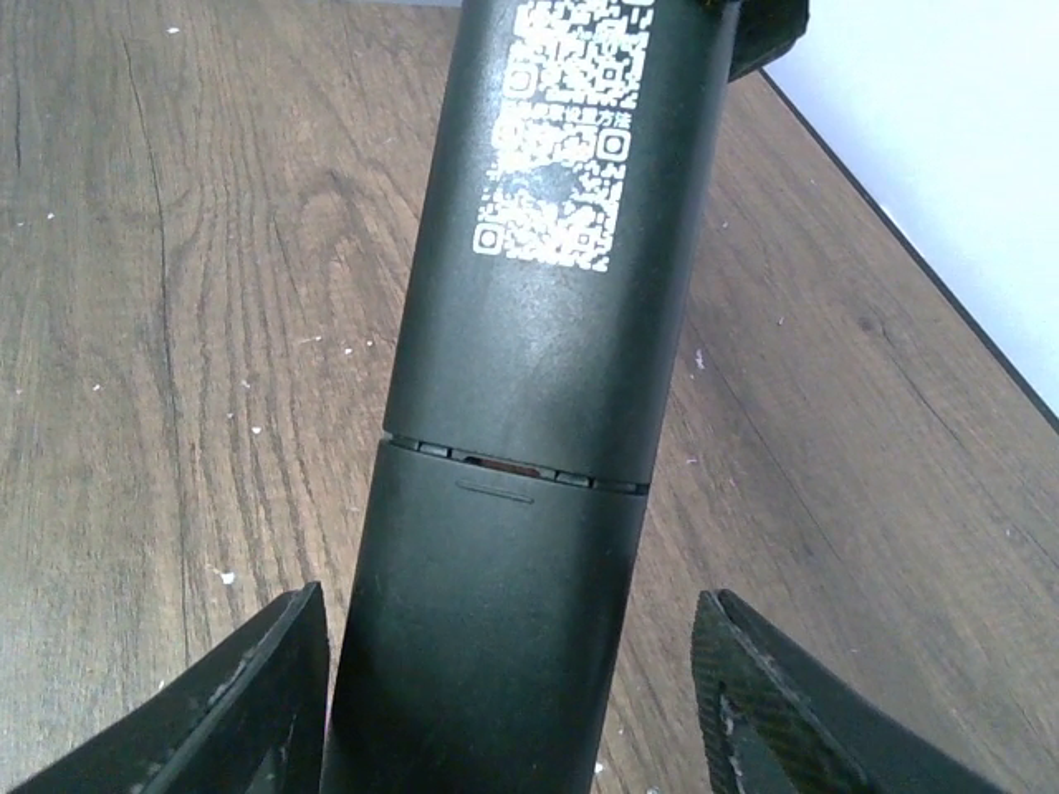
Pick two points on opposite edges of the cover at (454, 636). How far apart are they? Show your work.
Physical span ≈ 3.7 cm
Opposite edges: (349, 616), (611, 667)
Apparent span = √((611 − 349)² + (667 − 616)²) = 267 px
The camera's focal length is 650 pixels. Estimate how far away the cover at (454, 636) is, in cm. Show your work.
Distance = focal length × physical span ÷ apparent span = 650 × 3.7 ÷ 267 = 9.0 cm
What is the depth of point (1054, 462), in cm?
41.2
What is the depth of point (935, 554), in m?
0.348
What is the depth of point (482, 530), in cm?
8.5
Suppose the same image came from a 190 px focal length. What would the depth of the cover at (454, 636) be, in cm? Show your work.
Distance = focal length × physical span ÷ apparent span = 190 × 3.7 ÷ 267 = 2.6 cm
